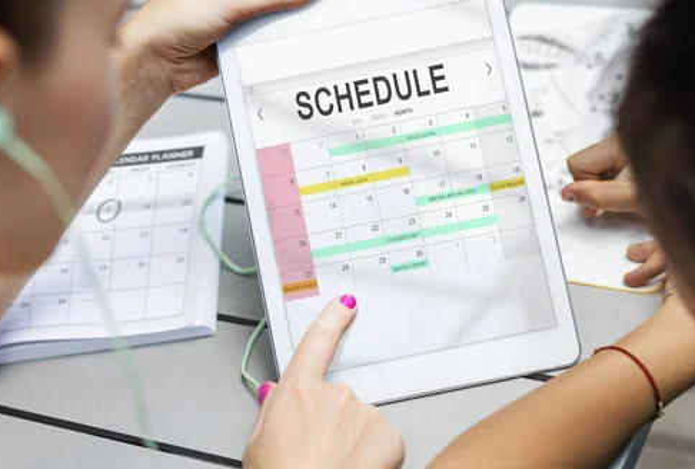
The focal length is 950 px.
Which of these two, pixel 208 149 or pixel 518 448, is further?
pixel 208 149

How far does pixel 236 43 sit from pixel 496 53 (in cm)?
22

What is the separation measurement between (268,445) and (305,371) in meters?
0.07

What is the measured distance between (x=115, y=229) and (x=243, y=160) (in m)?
0.20

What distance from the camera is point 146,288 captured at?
88 centimetres

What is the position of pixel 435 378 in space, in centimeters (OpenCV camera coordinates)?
(7, 12, 77)

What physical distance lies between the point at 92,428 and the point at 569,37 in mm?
669

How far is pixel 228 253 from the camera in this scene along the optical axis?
3.02 feet

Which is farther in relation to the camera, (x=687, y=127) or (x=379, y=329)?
(x=379, y=329)

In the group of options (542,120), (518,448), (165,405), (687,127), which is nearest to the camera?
(687,127)

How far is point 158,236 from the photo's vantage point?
924mm

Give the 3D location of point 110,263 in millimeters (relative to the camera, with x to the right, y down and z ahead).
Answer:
(-225, 28, 907)

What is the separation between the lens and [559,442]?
668mm

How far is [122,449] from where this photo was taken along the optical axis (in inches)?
30.4

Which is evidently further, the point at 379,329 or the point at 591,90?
the point at 591,90

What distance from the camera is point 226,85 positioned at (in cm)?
80

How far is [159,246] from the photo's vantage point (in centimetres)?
92

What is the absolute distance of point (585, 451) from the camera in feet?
2.20

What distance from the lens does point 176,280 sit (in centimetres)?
89

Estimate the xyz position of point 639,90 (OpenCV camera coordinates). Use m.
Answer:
(0.17, -0.08, 0.55)

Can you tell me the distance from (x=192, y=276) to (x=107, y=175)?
0.17m

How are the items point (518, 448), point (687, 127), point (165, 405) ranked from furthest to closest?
point (165, 405), point (518, 448), point (687, 127)
